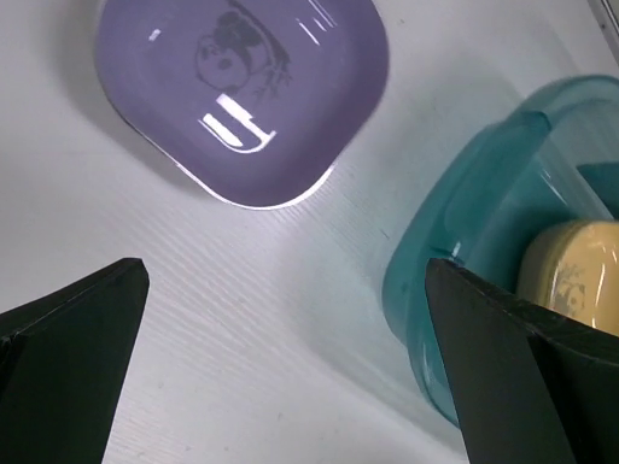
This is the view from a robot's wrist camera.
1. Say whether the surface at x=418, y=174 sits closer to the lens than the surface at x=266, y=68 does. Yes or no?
no
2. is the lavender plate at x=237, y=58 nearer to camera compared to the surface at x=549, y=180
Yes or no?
yes
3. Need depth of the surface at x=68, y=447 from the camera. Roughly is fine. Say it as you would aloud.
one hundred three millimetres
